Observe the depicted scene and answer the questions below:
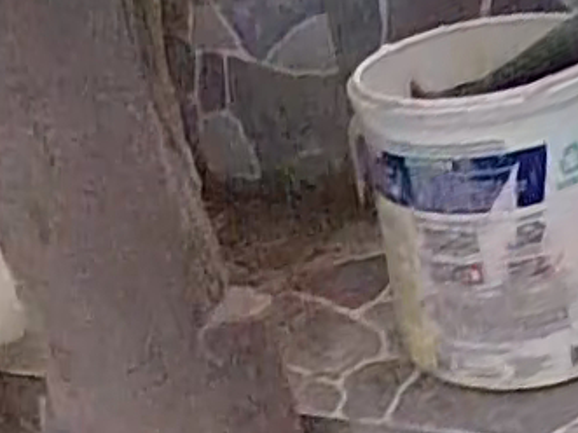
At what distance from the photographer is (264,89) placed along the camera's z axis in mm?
891

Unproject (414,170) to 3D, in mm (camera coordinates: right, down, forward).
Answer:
(75, -28, 583)

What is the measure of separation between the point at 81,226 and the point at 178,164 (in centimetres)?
7.5

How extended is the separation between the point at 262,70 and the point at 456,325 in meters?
0.354

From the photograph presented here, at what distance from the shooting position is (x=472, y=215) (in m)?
0.583

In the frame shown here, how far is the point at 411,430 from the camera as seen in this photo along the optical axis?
0.625 meters

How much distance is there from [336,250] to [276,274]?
0.217 ft

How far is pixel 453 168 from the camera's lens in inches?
22.57

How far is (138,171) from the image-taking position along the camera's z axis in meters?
0.550

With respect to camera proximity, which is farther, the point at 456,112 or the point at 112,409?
the point at 112,409

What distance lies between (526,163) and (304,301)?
25.6 centimetres

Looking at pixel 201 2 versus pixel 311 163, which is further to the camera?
pixel 311 163

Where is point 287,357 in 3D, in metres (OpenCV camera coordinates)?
(-0.001, 0.104, 0.718)

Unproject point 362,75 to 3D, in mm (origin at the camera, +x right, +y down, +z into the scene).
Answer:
(47, -91, 632)

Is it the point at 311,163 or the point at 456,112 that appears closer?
the point at 456,112

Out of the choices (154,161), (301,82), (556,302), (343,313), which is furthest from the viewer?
(301,82)

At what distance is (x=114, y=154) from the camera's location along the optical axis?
538 mm

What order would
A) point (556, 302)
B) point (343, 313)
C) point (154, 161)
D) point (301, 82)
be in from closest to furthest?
1. point (154, 161)
2. point (556, 302)
3. point (343, 313)
4. point (301, 82)

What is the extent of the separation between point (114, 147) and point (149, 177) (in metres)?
0.034

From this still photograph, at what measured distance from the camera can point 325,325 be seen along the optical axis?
0.743 meters

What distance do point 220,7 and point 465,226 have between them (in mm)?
355

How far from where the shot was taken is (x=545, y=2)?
741 mm

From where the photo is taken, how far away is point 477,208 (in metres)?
0.580
